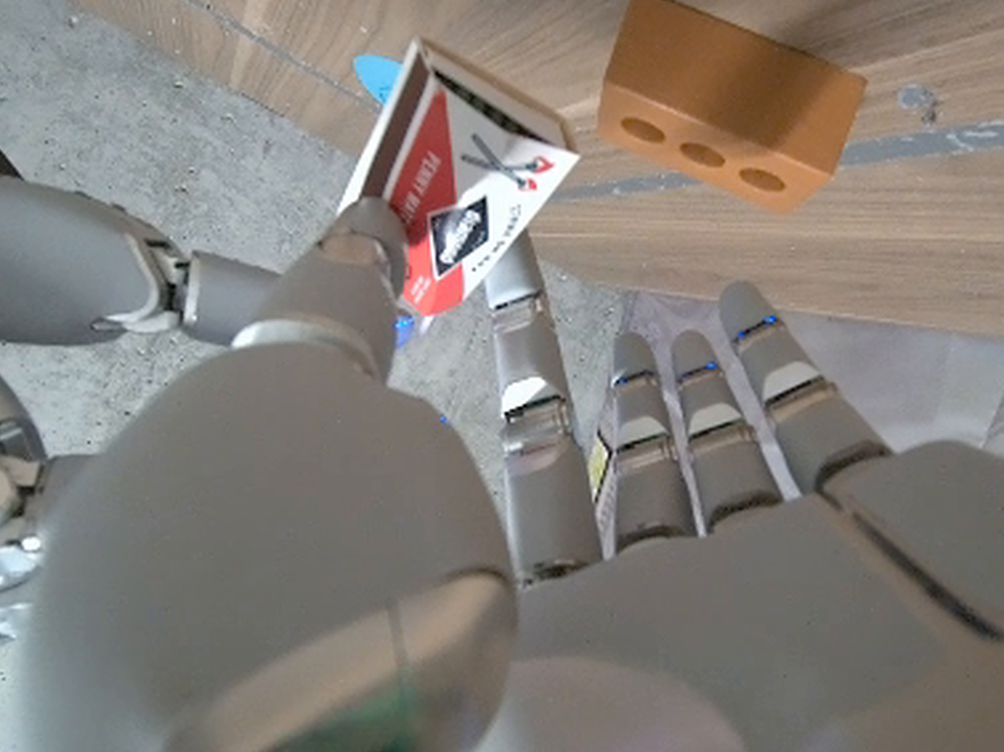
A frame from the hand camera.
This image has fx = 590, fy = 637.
> Quick one: depth of the wooden block at column 734, row 99? Round it.
approx. 24 centimeters
